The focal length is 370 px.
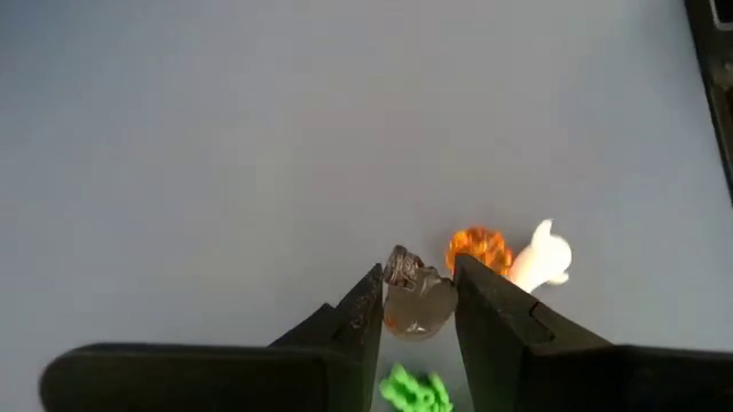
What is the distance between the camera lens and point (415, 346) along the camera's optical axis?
0.438ft

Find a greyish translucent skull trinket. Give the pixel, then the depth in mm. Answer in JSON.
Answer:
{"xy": [415, 303], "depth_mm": 96}

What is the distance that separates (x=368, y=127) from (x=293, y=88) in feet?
0.108

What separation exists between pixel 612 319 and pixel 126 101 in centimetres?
20.5

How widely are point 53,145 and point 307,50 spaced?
0.097 metres

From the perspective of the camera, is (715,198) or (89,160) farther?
(715,198)

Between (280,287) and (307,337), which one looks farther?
(280,287)

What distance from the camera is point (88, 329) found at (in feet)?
0.385

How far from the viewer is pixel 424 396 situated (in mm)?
120

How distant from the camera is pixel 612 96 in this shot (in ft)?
0.563

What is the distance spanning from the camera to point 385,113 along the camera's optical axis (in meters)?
0.150

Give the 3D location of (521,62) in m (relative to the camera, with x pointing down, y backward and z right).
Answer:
(-0.067, -0.167, 0.069)

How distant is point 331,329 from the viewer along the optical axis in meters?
0.064

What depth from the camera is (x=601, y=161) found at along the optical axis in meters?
0.163

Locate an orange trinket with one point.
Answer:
(478, 247)

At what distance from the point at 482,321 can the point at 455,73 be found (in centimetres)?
11.8

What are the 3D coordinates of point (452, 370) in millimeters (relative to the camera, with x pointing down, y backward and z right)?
(58, -134, 30)

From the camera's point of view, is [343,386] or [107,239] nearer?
[343,386]

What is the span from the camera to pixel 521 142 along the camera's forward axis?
0.158m
